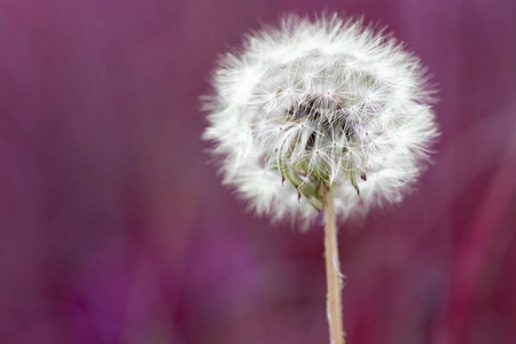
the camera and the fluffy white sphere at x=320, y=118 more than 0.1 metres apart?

yes

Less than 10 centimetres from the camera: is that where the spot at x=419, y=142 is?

no

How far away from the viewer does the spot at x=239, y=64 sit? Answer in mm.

about 164 millimetres

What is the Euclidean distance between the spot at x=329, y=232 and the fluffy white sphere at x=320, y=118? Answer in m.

about 0.021 metres

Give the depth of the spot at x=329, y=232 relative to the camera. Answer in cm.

about 13.0 centimetres

